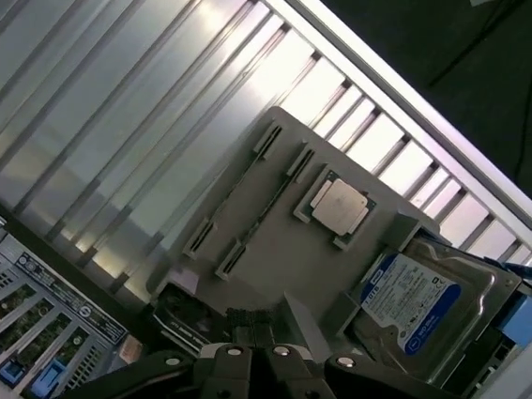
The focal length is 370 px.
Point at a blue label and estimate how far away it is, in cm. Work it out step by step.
Pixel: (451, 293)
Edge pixels: (407, 354), (457, 286)
Span in pixels = sqrt((457 - 407)^2 + (354 - 286)^2) = 84 px
Physical span ≈ 5.8 cm
Depth = focal length * physical span / span in pixels = 370 * 5.8 / 84 = 25.5 cm
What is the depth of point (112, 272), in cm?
35.9
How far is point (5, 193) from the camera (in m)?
0.349
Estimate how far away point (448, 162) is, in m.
0.361
